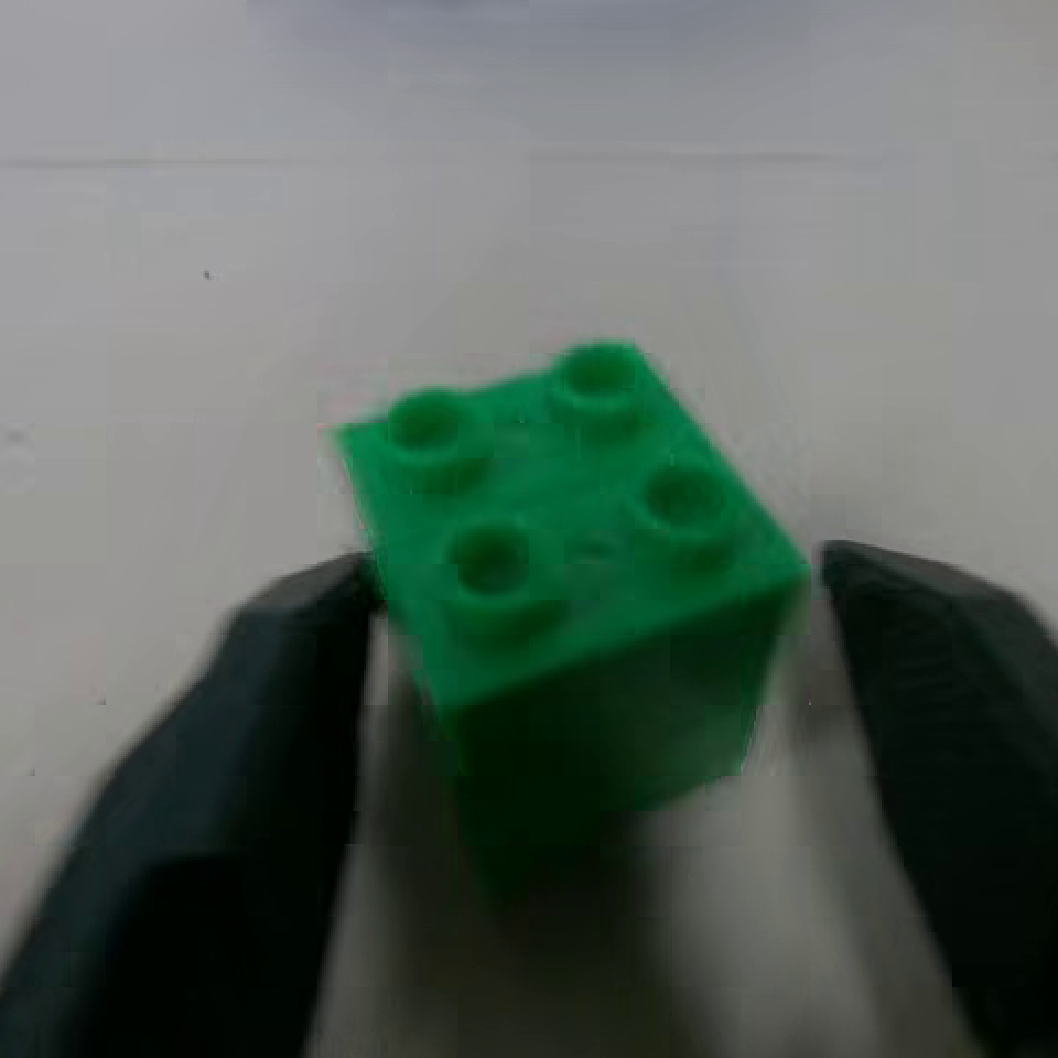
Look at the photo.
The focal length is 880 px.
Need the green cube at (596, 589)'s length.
Roughly 5.0 centimeters at its longest.
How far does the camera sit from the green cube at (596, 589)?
The depth is 7.5 centimeters.
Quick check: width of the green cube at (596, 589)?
It measures about 3.4 centimeters.
